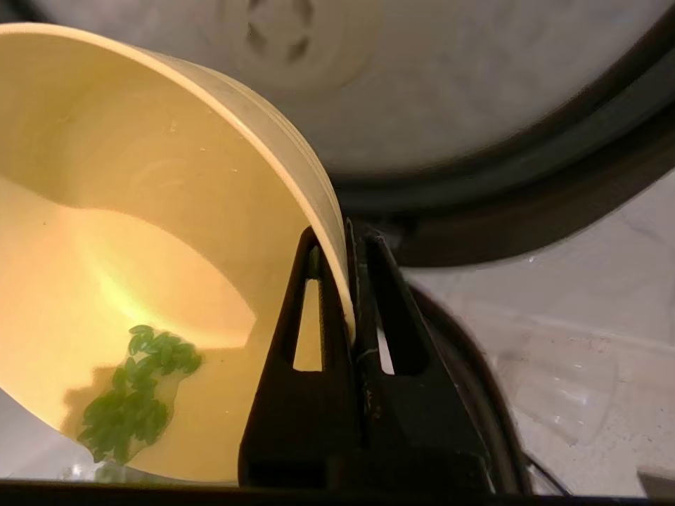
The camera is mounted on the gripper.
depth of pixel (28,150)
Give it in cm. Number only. 14.5
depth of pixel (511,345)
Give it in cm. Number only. 44.4
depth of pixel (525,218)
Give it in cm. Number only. 18.4
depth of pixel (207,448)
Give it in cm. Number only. 15.9
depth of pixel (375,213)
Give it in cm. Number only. 20.4
